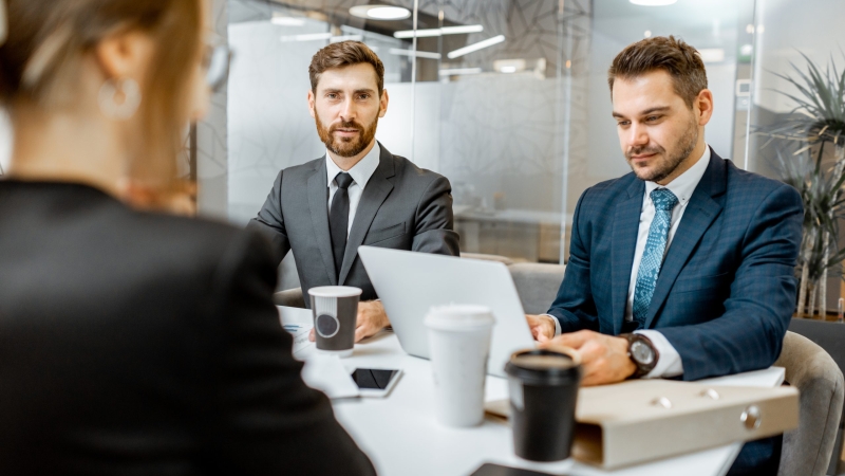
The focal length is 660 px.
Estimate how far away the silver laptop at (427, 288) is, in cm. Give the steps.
Edges: (358, 249), (533, 346)
Real size ≈ 36.5 cm
Size in pixels = sqrt((533 - 358)^2 + (346 - 249)^2) = 200 px
Depth = focal length * real size / size in pixels = 660 * 36.5 / 200 = 120.5 cm
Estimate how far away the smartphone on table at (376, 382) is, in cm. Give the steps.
Edges: (351, 374), (401, 376)
Real size ≈ 9.4 cm
Size in pixels = sqrt((401 - 351)^2 + (376 - 374)^2) = 50 px
Depth = focal length * real size / size in pixels = 660 * 9.4 / 50 = 124.1 cm
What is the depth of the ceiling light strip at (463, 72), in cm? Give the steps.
Edges: (438, 72), (482, 70)
Real size ≈ 35.1 cm
Size in pixels = sqrt((482 - 438)^2 + (72 - 70)^2) = 44 px
Depth = focal length * real size / size in pixels = 660 * 35.1 / 44 = 526.5 cm
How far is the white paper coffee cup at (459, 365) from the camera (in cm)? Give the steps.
Edges: (459, 304), (459, 427)
Real size ≈ 18.4 cm
Size in pixels = 427 - 304 = 123 px
Depth = focal length * real size / size in pixels = 660 * 18.4 / 123 = 98.7 cm
